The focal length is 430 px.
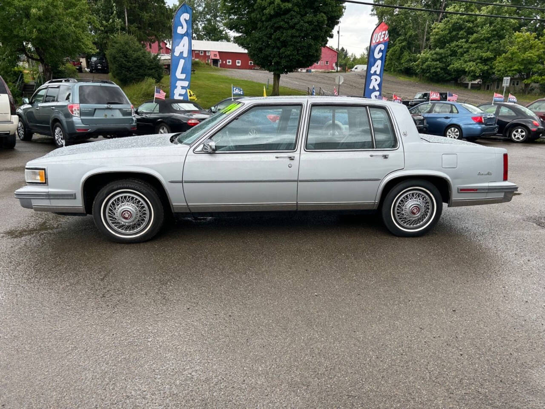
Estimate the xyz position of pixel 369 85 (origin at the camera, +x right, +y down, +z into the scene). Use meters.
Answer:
(4.76, -5.83, 21.22)

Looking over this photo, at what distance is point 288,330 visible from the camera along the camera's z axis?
10.6 feet

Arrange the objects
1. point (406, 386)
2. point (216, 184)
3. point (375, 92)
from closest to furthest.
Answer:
point (406, 386)
point (216, 184)
point (375, 92)

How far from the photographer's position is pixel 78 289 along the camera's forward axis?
3854mm

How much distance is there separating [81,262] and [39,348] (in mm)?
1603

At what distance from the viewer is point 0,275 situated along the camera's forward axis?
412 centimetres

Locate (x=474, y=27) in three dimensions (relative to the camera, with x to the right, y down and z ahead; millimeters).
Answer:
(24453, -21509, 52344)

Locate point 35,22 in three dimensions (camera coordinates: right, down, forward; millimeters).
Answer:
(-12563, -9668, 22922)

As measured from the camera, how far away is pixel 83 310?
11.5 ft

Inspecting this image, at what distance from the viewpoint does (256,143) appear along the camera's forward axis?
4871 mm

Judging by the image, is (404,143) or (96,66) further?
(96,66)

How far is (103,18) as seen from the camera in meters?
43.4

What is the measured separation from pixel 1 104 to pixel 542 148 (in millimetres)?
16591

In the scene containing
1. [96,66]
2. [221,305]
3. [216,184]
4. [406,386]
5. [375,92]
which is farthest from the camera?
[96,66]

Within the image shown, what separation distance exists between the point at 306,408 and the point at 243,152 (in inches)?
117

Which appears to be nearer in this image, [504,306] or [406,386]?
[406,386]

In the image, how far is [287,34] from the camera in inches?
1221

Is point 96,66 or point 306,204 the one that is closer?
point 306,204

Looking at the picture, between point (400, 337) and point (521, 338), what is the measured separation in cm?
89

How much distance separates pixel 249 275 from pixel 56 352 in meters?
1.80

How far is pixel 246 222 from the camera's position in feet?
19.3

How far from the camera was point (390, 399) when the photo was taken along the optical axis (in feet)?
8.24

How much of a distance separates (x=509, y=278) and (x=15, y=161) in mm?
10719
